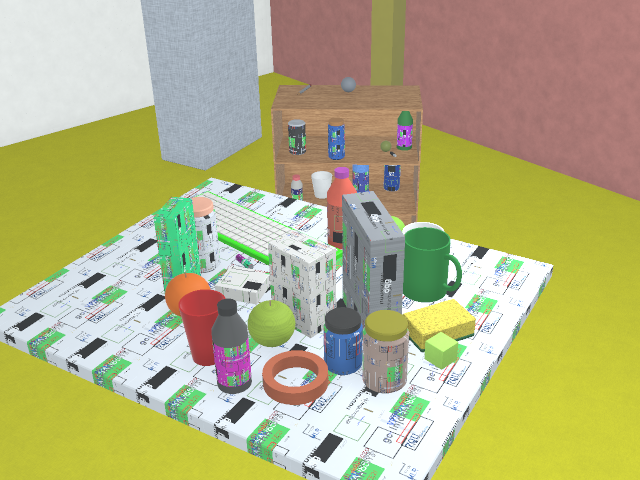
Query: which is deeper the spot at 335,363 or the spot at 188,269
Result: I'd go with the spot at 188,269.
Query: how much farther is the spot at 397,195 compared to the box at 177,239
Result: By about 1.66 meters.
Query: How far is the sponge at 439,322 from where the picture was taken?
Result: 1.30 meters, roughly.
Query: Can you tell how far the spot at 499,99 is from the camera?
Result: About 3.82 meters from the camera.
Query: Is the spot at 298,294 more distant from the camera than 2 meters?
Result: Nope.
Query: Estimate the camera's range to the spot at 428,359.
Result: Close to 1.27 meters.
